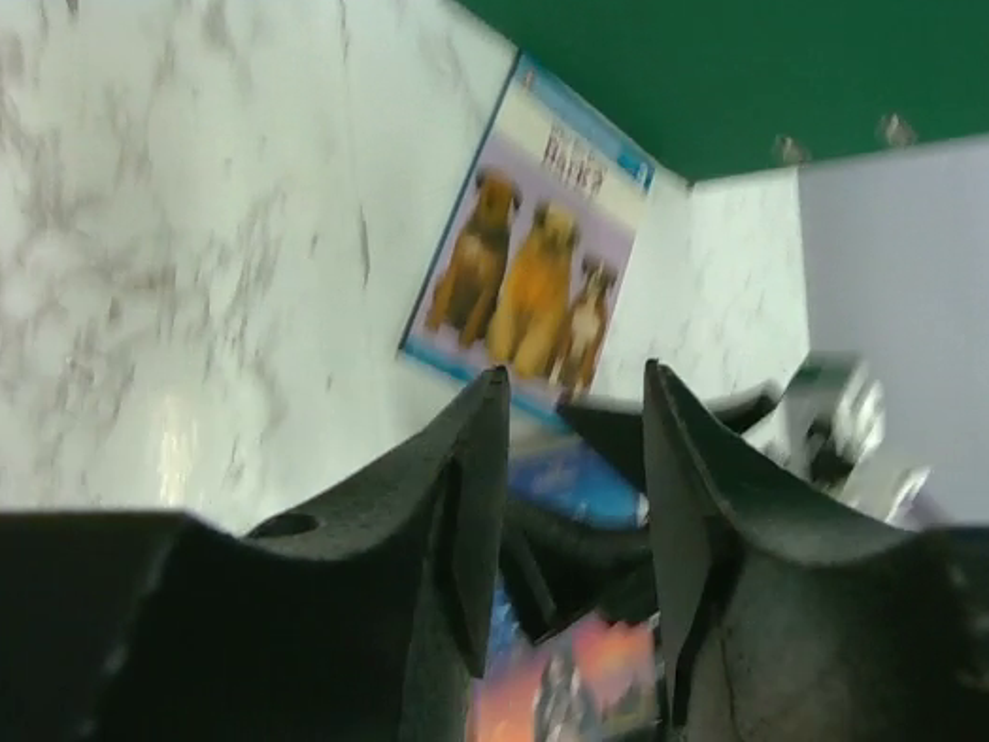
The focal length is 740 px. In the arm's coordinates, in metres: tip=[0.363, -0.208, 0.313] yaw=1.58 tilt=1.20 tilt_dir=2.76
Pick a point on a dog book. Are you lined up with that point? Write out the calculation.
Dog book: pixel (519, 293)
Spot straight below the gripper: (159, 398)
Offset right in the picture ≈ 0.216 m
Offset up in the picture ≈ 0.072 m
Picture right, in the arm's axes = (cos(yaw), sin(yaw)) = (cos(1.58), sin(1.58)) = (-0.009, 1.000)
Picture up, in the arm's axes = (-sin(yaw), cos(yaw)) = (-1.000, -0.009)
Move = offset right × picture right + offset up × picture up = 0.216 × (-0.009, 1.000) + 0.072 × (-1.000, -0.009) = (-0.074, 0.215) m
New position = tip + move = (0.363, -0.208) + (-0.074, 0.215) = (0.289, 0.007) m
Distance to move = √((-0.074)² + 0.215²) = 0.227 m
Lined up (within 0.02 m)? 0.227 ≥ 0.02, so no
